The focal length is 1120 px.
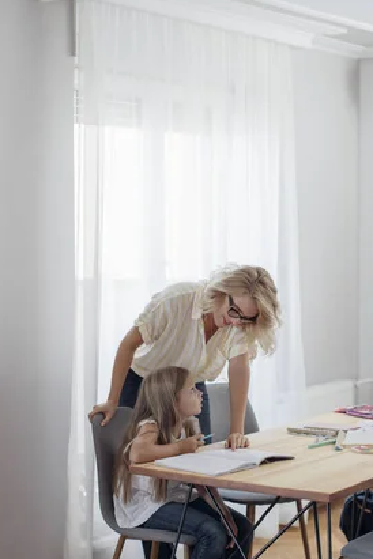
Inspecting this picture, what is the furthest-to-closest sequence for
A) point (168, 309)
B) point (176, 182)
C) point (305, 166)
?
point (305, 166) > point (176, 182) > point (168, 309)

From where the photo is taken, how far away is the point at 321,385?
6.37m

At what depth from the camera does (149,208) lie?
4822 millimetres

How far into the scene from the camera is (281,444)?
4171 millimetres

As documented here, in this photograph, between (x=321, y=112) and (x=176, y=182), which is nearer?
(x=176, y=182)

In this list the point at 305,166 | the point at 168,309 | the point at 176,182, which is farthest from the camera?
the point at 305,166

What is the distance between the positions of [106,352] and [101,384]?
0.13m

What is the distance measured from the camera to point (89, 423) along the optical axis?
179 inches

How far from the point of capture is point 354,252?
6.62m

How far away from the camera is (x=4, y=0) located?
4403 millimetres

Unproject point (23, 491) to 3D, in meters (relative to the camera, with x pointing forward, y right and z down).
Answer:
(4.52, -0.66, 0.86)

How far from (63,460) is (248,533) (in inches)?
37.0

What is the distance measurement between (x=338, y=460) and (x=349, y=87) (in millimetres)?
3213

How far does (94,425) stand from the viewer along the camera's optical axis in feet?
13.3

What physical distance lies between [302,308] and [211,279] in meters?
2.22

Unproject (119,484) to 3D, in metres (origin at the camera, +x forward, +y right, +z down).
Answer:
(3.99, -0.24, 0.74)

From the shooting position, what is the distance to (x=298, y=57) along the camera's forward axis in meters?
6.10

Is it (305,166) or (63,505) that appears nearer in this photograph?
(63,505)

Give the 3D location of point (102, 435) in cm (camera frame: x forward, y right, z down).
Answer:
(403, -30, 56)

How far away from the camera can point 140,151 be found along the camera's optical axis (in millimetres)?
4782

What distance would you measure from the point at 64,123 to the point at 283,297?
1.71 m

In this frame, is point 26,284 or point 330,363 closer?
point 26,284

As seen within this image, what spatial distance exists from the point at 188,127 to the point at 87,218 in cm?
76
